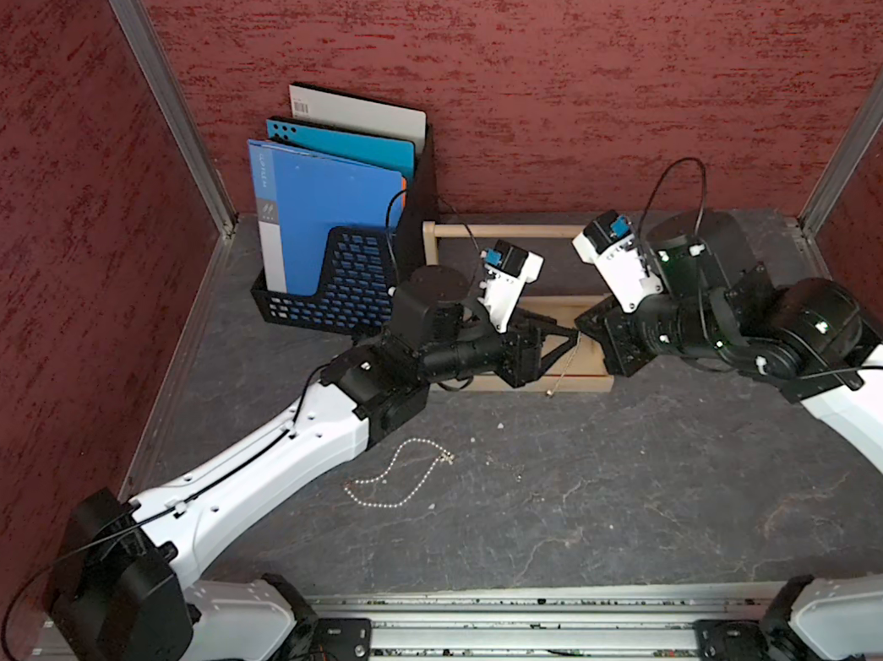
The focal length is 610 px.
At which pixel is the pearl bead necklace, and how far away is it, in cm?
(445, 457), 91.5 cm
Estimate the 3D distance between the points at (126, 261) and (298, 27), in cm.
44.8
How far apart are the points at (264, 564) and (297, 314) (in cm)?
39.2
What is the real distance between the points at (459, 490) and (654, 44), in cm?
75.2
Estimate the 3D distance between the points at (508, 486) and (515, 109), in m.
0.622
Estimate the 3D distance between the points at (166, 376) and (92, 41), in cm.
54.0
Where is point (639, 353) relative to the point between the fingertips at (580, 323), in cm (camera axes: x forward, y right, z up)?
-9.1, 4.2, -2.1
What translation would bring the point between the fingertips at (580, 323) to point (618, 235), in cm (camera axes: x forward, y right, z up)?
-10.7, 2.0, 8.9
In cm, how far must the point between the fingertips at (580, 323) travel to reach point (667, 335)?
14.7
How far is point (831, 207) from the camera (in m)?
1.210
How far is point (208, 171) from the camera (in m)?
1.154
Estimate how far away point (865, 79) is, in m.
1.029
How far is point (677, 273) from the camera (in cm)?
48.3
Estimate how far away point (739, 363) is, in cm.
46.7
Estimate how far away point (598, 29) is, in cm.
95.3
